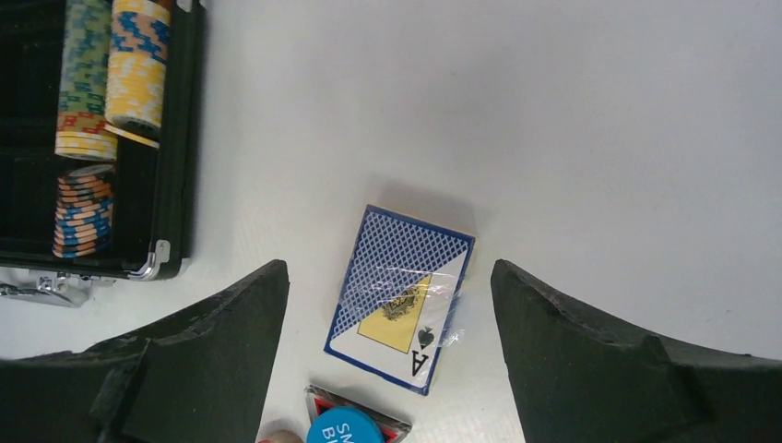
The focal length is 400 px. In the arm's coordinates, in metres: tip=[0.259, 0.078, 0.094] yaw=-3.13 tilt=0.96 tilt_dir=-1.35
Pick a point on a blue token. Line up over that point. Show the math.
Blue token: pixel (343, 425)
Spot straight below the gripper: (427, 257)
Gap right in the image: about -0.051 m
Gap up in the image: about -0.099 m
Image right, in the arm's axes = (cos(yaw), sin(yaw)) = (cos(-3.13), sin(-3.13)) = (-1.000, -0.012)
Image up, in the arm's axes = (-sin(yaw), cos(yaw)) = (0.012, -1.000)
Move = gap right * image right + gap up * image up = -0.051 * (-1.000, -0.012) + (-0.099) * (0.012, -1.000) = (0.050, 0.100) m
Target = tip + move = (0.259, 0.078) + (0.050, 0.100) = (0.309, 0.178) m
Distance to move = sqrt(0.050^2 + 0.100^2) = 0.112 m
Lined up already (within 0.02 m)? 0.112 >= 0.02, so no
